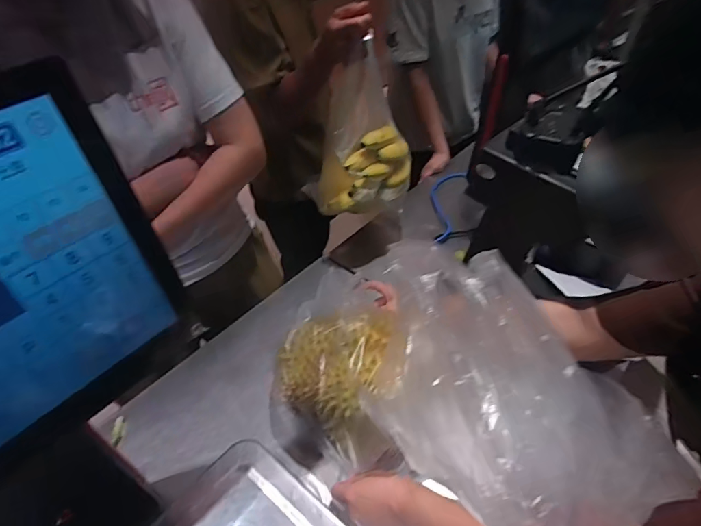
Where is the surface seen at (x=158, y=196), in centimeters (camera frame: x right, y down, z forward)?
(-31.2, -10.8, 71.3)

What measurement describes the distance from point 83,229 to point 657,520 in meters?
0.455

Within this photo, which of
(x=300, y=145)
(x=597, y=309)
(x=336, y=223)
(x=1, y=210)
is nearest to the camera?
(x=1, y=210)

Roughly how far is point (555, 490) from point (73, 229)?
319 mm

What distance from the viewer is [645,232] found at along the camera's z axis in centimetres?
46.7

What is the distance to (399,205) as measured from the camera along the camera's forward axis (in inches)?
41.81

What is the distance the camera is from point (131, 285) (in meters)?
0.340

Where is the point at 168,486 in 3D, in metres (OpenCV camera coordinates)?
(-0.266, 0.326, 0.640)

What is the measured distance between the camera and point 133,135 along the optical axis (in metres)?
0.651

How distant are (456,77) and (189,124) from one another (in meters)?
0.878

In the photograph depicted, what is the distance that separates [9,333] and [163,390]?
518 mm

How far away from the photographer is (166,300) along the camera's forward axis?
0.366m

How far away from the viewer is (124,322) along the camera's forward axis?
13.42 inches

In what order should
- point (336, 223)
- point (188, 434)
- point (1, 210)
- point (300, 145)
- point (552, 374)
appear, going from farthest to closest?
1. point (336, 223)
2. point (300, 145)
3. point (188, 434)
4. point (1, 210)
5. point (552, 374)

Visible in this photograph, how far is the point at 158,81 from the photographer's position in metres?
0.667

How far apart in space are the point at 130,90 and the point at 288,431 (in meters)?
0.566

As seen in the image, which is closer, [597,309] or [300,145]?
[597,309]

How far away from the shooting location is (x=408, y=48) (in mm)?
1178

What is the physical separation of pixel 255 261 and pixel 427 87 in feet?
2.310

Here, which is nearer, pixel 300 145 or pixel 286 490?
pixel 286 490

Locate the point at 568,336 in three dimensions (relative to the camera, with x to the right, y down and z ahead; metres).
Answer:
(0.295, 0.100, 0.595)

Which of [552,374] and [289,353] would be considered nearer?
[552,374]

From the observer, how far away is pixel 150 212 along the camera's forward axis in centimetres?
70.4
